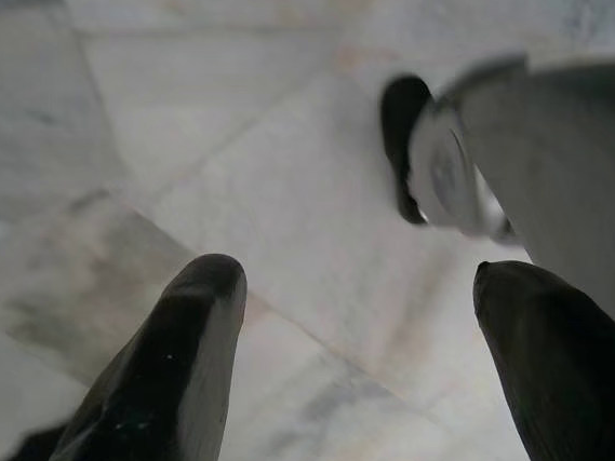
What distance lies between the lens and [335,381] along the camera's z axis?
0.696 metres

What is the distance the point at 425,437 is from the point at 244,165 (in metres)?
0.527

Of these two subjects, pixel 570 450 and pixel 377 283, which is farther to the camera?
pixel 377 283

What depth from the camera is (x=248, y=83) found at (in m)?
0.586

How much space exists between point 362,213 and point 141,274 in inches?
13.60

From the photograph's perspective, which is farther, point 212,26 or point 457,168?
point 212,26

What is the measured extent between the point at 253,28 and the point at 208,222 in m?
0.271

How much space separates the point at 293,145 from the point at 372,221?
6.04 inches

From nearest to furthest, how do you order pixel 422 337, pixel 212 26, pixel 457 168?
pixel 457 168
pixel 212 26
pixel 422 337

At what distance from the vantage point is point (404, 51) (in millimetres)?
562

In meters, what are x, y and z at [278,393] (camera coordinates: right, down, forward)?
(-0.047, 0.264, 0.710)

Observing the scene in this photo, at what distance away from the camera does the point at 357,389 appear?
69.8cm

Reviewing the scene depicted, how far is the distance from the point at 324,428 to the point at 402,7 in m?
0.641

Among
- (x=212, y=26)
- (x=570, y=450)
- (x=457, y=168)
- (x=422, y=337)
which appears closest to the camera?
(x=570, y=450)

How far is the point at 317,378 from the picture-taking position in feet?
2.287

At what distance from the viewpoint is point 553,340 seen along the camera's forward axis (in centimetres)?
7.0

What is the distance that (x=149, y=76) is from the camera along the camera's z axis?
1.946 ft

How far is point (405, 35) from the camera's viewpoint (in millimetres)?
557

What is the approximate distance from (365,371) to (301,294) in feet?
0.542

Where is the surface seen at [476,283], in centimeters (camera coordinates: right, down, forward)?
(4.1, 1.3, 10.7)

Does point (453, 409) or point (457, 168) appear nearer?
point (457, 168)

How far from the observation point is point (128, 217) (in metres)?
0.647

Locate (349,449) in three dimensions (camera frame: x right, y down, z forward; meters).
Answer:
(0.071, 0.369, 0.734)
